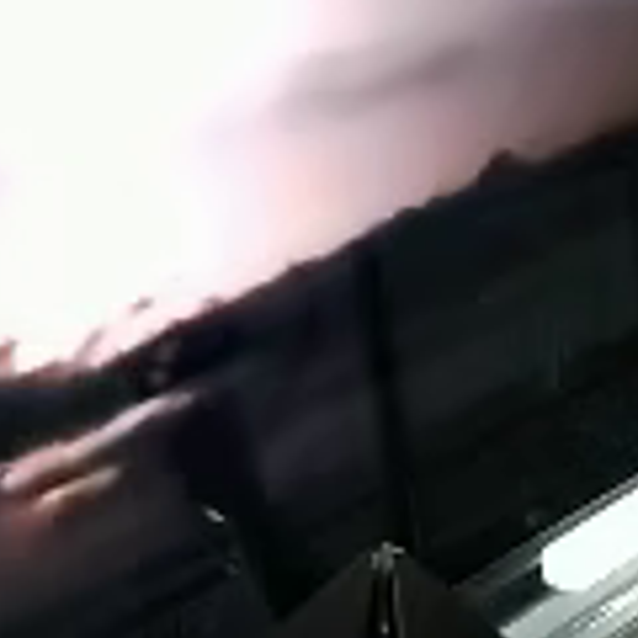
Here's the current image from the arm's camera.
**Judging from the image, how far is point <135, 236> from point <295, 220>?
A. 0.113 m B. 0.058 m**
B

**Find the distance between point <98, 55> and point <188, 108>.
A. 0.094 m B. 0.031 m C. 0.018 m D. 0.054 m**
B

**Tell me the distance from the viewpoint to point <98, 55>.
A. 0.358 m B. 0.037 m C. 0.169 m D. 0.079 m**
A

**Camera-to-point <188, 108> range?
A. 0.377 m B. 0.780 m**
A

